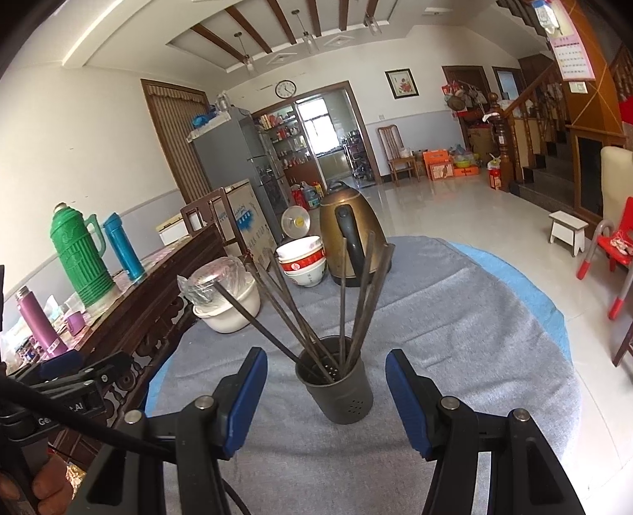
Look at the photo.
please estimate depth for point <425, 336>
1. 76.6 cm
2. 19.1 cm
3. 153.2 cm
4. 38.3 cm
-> 4. 38.3 cm
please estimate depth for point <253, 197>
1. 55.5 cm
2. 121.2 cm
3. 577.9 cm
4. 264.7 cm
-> 4. 264.7 cm
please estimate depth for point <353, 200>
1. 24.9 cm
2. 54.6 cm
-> 2. 54.6 cm
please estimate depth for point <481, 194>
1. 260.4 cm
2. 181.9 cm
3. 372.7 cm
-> 1. 260.4 cm
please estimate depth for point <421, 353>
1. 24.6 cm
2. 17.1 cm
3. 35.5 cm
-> 3. 35.5 cm
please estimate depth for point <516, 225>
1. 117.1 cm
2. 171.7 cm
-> 2. 171.7 cm
